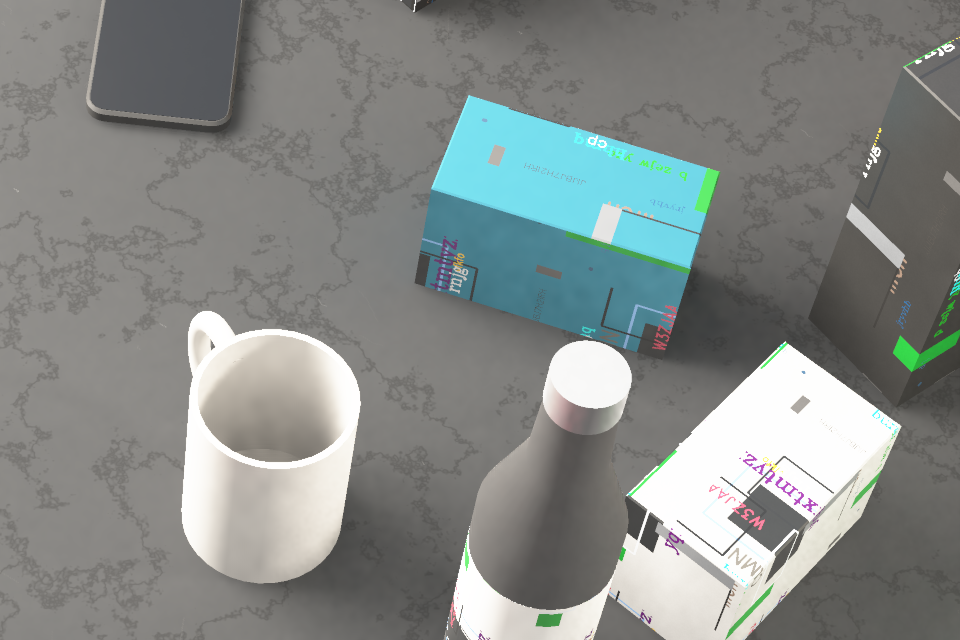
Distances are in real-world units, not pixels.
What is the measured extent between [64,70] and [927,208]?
436 mm

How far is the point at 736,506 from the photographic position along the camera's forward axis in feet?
3.682

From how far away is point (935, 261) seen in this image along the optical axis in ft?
3.881

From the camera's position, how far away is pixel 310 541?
3.749 feet

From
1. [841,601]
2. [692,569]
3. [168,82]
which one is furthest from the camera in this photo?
[168,82]

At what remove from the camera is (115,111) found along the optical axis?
1.296m

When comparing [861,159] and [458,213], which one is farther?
[861,159]

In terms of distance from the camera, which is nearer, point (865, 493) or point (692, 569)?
point (692, 569)

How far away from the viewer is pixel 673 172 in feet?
4.047

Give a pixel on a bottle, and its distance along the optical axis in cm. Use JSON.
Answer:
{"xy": [550, 513], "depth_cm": 99.8}

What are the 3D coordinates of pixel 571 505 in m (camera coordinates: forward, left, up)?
(0.996, -0.034, -0.069)

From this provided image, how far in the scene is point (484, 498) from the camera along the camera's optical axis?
1025 mm

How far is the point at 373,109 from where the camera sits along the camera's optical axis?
4.361 feet

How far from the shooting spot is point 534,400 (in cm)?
123.5

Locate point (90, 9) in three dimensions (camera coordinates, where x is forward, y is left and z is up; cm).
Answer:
(134.5, 19.7, 15.7)

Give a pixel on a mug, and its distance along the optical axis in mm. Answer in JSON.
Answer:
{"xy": [272, 422], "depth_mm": 1178}

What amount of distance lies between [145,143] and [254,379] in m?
0.196

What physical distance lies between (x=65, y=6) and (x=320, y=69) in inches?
5.24

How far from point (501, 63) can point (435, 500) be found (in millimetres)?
270
